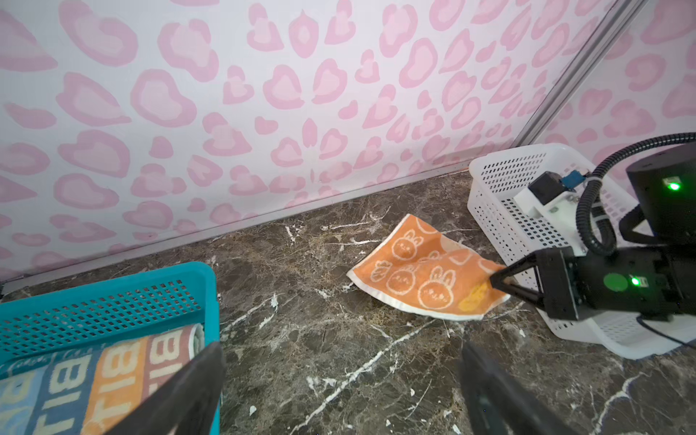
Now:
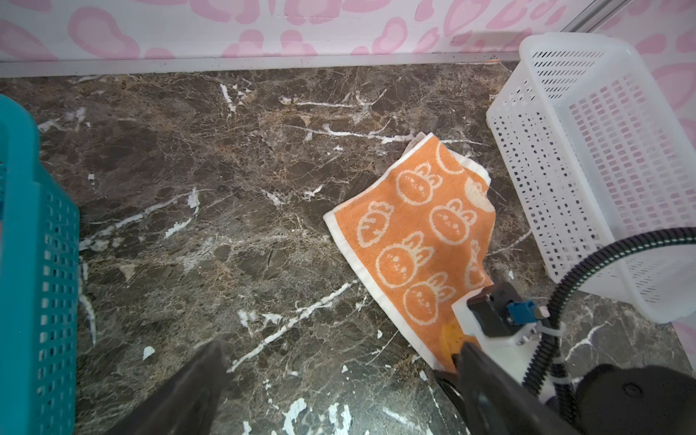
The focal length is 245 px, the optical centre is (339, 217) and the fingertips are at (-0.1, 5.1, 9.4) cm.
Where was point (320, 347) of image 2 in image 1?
[366, 404]
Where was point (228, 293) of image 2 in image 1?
[299, 364]
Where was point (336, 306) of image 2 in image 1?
[375, 370]
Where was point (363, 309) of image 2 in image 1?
[396, 371]
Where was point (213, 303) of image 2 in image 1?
[290, 372]
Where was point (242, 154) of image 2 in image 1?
[301, 267]
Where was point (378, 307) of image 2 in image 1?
[408, 369]
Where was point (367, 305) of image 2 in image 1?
[399, 368]
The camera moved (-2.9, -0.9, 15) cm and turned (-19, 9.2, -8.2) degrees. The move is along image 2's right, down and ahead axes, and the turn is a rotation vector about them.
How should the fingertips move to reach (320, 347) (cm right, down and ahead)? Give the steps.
Match in image 1: (366, 404)
Lens distortion: small, but non-square pixels can throw off triangulation
Depth by eye ≈ 26.4 cm
Right of the camera ≈ -2.0 cm
Down from the camera ≈ 13.1 cm
From the fingertips = (right, down, depth) - fingertips = (-2.0, 13.1, 26.4) - (-0.1, 5.1, 9.4) = (-1.9, 8.0, 17.0) cm
Would the fingertips close on that exact spot? no
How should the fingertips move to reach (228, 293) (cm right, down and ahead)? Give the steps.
Match in image 1: (299, 364)
Lens distortion: small, but non-square pixels can throw off triangulation
Depth by eye ≈ 25.4 cm
Right of the camera ≈ -11.4 cm
Down from the camera ≈ 7.4 cm
From the fingertips = (right, down, depth) - fingertips = (-11.4, 7.4, 25.4) - (-0.1, 5.1, 9.4) = (-11.3, 2.3, 16.0) cm
Would the fingertips close on that exact spot? no
